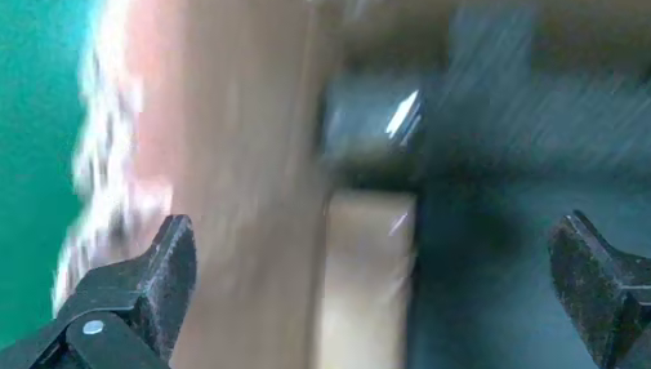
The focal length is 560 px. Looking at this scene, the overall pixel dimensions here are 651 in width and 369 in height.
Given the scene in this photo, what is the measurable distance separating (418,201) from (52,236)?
0.790ft

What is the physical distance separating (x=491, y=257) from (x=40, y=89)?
0.314 m

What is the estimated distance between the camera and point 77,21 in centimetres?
38.3

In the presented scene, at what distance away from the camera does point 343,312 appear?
0.331 m

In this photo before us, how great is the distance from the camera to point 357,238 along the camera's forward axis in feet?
1.087

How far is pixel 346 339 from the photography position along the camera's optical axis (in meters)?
0.330

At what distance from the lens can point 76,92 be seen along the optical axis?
379 mm

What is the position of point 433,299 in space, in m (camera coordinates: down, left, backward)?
(0.068, -0.064, -0.325)

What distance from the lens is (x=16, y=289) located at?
0.375m

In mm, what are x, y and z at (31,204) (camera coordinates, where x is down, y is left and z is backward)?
(14, 196, -377)

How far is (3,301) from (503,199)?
13.04 inches

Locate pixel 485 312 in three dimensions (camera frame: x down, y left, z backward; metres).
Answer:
(0.074, -0.093, -0.320)

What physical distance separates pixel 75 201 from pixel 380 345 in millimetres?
219

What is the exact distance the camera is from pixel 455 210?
324 mm

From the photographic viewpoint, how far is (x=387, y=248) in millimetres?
329

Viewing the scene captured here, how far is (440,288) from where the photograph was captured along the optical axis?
0.325 metres

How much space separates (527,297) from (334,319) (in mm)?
113
